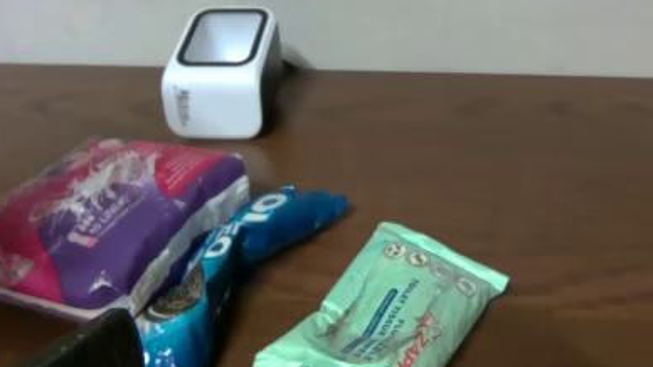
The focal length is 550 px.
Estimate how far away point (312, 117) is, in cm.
53.0
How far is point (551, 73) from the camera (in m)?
0.60
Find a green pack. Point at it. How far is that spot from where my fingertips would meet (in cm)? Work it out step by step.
Where the fingertips would meet: at (404, 353), depth ≈ 9.5 cm
Green pack: at (371, 347), depth ≈ 25.6 cm
Forward = object depth - fingertip depth = 25.6 - 9.5 = 16.1 cm
Right of the fingertips ≈ -1.6 cm
Down from the fingertips ≈ 5.7 cm
Straight-line distance = √(forward² + right² + down²) = √(16.1² + (-1.6)² + 5.7²) = 17.2 cm
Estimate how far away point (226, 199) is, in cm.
35.4
